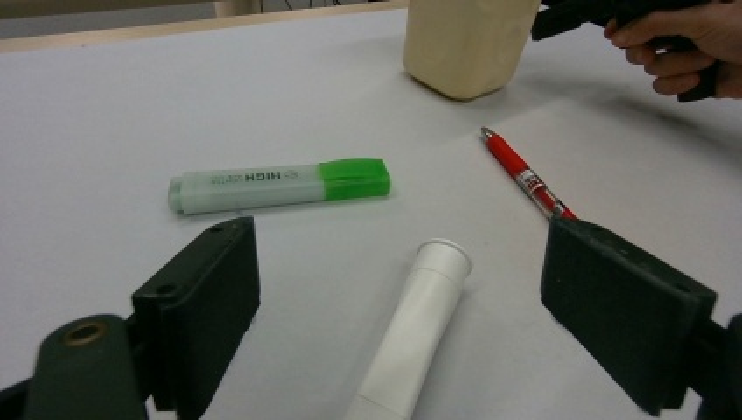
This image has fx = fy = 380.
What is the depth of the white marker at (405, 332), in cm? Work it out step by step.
True span: about 2.0 cm
Edge pixels: (388, 325), (436, 347)
Span in the image = sqrt((436 - 388)^2 + (347 - 325)^2) = 53 px
Distance = focal length * true span / span in the image = 380 * 2.0 / 53 = 14.3 cm
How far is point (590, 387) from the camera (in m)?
0.156
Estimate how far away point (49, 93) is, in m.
0.281
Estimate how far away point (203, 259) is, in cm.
7.4
